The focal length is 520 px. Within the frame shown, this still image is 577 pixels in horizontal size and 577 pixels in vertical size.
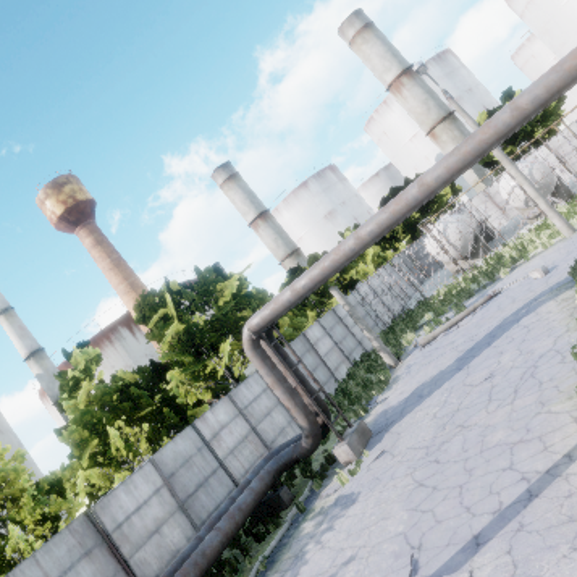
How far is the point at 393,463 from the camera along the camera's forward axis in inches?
542

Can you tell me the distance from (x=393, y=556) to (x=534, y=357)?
23.5 feet

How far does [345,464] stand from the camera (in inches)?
629

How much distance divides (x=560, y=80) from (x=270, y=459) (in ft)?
44.1

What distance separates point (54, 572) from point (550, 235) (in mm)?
25544

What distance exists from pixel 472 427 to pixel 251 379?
497 inches

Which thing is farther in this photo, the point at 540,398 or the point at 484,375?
the point at 484,375

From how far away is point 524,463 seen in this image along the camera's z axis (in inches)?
384

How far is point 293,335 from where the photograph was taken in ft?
117

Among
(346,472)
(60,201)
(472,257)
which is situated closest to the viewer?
(346,472)

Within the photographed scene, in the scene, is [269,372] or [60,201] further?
[60,201]

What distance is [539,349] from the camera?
14696mm

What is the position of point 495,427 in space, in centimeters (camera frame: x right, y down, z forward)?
(434, 304, 1189)

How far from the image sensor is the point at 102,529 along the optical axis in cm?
1396

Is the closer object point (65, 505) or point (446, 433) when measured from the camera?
point (446, 433)

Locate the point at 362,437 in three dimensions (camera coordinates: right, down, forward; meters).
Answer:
(2.23, 4.74, 16.73)

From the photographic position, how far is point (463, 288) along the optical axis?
31054mm

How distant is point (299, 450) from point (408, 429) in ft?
11.1

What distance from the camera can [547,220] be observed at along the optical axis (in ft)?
109

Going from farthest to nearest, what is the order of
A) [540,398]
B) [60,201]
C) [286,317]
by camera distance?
[60,201] > [286,317] > [540,398]

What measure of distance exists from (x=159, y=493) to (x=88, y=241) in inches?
2530

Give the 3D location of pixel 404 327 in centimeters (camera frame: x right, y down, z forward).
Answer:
(701, 254, 3404)

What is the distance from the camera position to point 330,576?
10.2 meters
